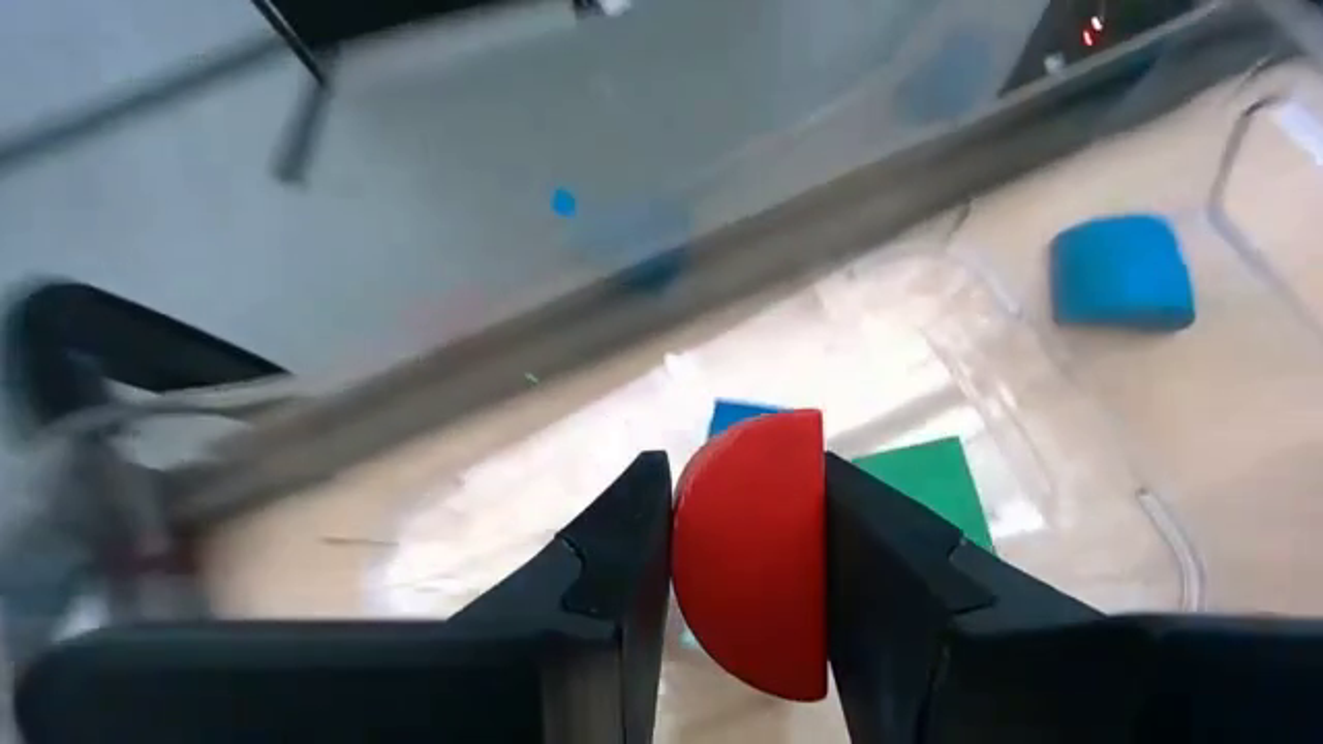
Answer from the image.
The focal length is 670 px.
(1) Which of these is closer to the viewer: the red half-round block at pixel <751, 505> or the green block at pixel <925, 468>?
Solution: The red half-round block is nearer.
(2) Is the red half-round block at pixel <751, 505> more than 0.33 in wide, edge to edge?
Solution: Yes
(3) How much distance separates the camera from the blue block at pixel <1119, 269>? No need to be exact.
Solution: Somewhere near 8 in.
